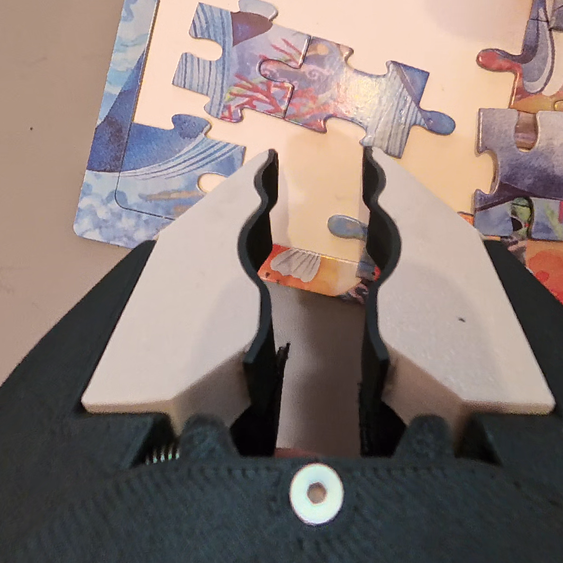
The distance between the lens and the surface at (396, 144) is 6.0 inches.
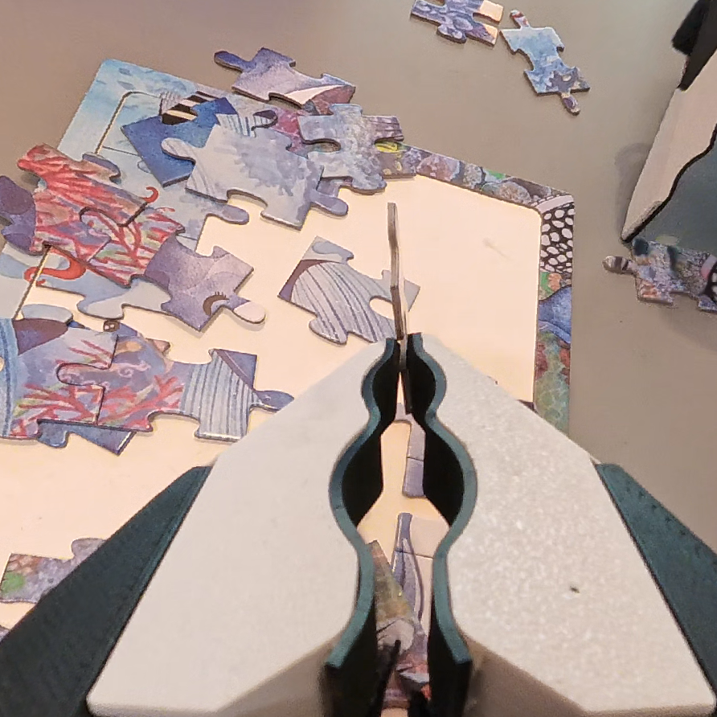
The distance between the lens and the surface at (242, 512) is 3.4 inches.
